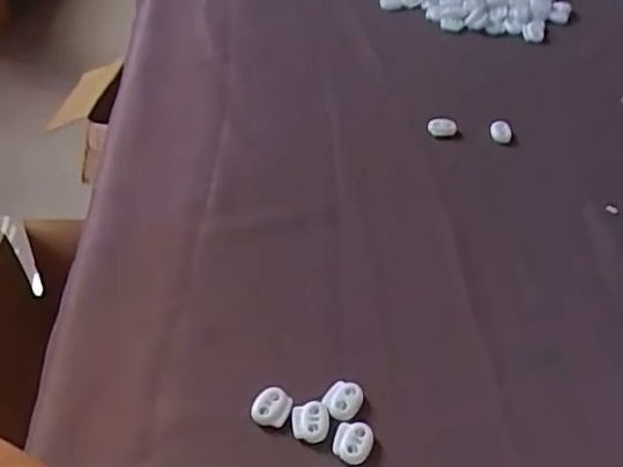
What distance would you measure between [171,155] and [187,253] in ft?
0.460

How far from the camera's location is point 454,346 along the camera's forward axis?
1.271ft

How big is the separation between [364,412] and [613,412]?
137mm

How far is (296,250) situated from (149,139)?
20.1 centimetres

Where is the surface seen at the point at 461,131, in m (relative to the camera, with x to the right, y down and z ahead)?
(0.123, -0.084, 0.540)

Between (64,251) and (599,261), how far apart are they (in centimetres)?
61.2

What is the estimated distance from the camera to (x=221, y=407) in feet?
1.200

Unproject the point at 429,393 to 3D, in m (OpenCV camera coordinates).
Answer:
(0.065, 0.089, 0.366)

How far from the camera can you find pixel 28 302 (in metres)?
0.837

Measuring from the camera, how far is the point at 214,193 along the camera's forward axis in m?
0.488

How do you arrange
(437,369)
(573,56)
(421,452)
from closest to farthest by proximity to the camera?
(421,452), (437,369), (573,56)

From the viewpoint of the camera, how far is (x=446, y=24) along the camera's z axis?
2.219ft

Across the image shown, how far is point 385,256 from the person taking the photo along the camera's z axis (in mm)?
429

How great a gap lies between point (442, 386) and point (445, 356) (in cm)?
2.0

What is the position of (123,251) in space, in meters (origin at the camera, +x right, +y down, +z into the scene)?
(-0.127, 0.012, 0.446)

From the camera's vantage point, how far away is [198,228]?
45.2 centimetres

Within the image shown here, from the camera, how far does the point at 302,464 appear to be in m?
0.336

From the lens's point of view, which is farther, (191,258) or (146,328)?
(191,258)

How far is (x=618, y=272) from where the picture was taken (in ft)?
1.391

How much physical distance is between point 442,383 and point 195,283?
16.5 centimetres

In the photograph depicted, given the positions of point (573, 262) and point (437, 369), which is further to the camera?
point (573, 262)

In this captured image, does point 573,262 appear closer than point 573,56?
Yes

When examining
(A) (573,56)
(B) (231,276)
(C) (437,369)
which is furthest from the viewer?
(A) (573,56)
